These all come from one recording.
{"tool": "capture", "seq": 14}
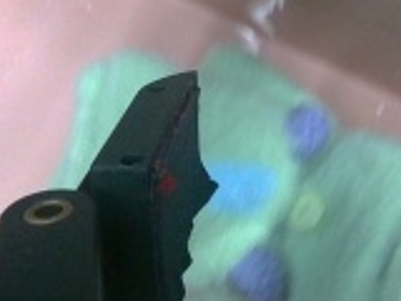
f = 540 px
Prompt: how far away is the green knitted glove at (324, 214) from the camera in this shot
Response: 15.0 centimetres

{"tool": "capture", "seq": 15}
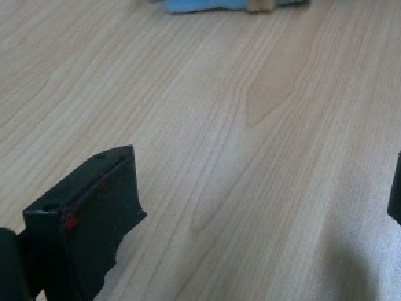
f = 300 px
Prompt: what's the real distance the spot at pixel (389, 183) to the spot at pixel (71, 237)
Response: 11.8 centimetres

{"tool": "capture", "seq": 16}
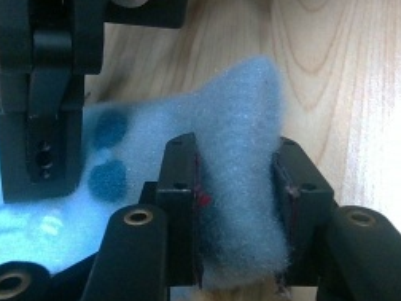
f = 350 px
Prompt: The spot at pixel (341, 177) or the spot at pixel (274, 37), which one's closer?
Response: the spot at pixel (341, 177)

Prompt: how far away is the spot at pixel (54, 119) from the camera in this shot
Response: 10.7 centimetres

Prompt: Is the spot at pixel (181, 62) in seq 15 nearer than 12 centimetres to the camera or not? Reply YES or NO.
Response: NO

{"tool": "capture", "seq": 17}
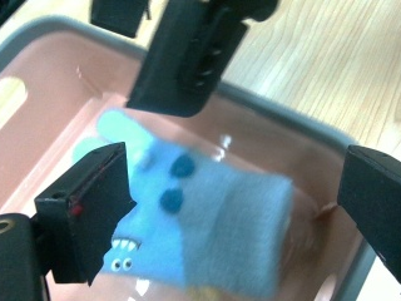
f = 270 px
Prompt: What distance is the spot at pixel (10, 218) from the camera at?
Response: 6.5 centimetres

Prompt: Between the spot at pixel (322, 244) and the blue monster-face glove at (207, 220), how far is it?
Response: 8.2 centimetres

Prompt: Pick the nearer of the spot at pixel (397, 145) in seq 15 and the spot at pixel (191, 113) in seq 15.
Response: the spot at pixel (397, 145) in seq 15

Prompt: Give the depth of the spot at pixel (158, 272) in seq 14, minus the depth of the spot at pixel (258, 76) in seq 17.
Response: -16.6 centimetres

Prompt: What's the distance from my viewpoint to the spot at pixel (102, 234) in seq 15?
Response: 7.8 centimetres

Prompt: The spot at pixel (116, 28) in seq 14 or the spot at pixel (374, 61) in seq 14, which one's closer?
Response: the spot at pixel (374, 61) in seq 14

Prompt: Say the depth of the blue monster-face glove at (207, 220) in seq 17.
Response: 13.8 centimetres

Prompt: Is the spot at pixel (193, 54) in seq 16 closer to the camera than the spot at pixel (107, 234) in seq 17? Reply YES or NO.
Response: NO

